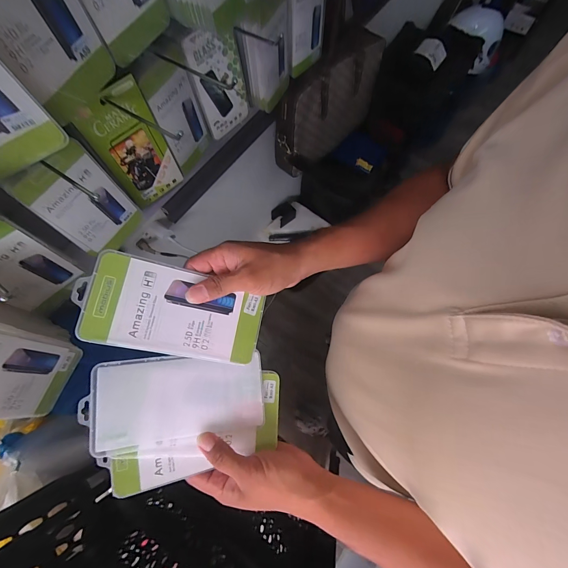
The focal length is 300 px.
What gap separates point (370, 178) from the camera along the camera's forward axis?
1092 mm

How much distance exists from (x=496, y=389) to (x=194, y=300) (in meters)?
0.264

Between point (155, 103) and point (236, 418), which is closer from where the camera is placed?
point (236, 418)

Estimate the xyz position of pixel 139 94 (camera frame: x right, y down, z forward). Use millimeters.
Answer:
(-176, -231, 368)

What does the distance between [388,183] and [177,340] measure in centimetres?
104.3

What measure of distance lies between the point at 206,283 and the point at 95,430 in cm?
18.4

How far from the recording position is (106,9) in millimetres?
276

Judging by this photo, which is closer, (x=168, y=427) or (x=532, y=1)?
(x=168, y=427)

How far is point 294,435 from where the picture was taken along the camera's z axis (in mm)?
1215

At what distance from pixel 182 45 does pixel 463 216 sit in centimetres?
41.8

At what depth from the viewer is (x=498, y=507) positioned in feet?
0.502

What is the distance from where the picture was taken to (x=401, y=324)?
235mm

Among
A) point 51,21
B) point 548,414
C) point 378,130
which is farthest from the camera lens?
point 378,130

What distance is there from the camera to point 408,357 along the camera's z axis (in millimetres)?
221

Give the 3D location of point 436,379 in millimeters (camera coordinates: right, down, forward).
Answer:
(96, 61, 191)

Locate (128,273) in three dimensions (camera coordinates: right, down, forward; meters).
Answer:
(-0.156, -0.010, 0.303)

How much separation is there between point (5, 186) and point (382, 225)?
41.0cm

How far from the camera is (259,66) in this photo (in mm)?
501

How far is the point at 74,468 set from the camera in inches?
17.40

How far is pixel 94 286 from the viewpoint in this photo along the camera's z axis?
0.290m

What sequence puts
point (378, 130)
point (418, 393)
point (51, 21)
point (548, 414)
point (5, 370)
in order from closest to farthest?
point (548, 414), point (418, 393), point (51, 21), point (5, 370), point (378, 130)

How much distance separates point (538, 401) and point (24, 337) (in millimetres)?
450

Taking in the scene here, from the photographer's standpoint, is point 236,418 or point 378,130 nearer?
point 236,418
